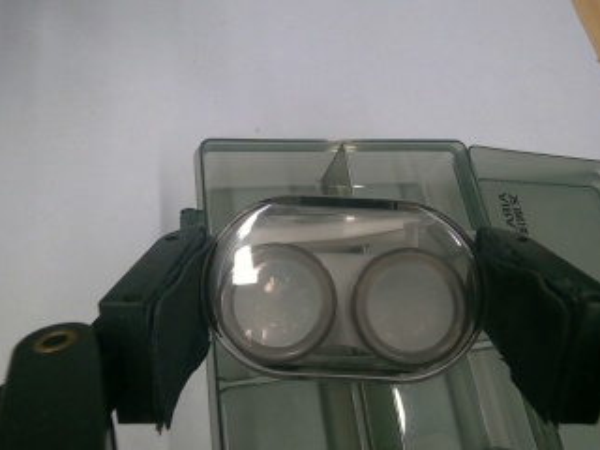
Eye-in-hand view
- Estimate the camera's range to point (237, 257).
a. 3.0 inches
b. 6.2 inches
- a. 3.0 inches
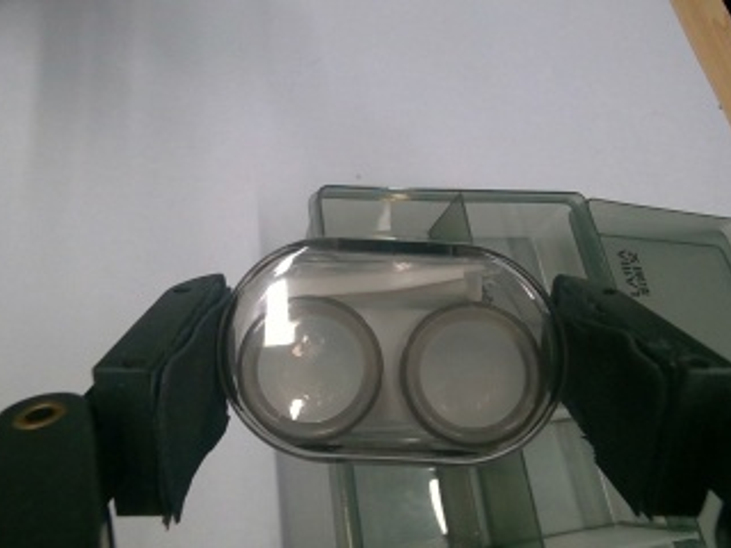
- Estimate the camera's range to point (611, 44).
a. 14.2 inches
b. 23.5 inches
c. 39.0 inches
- a. 14.2 inches
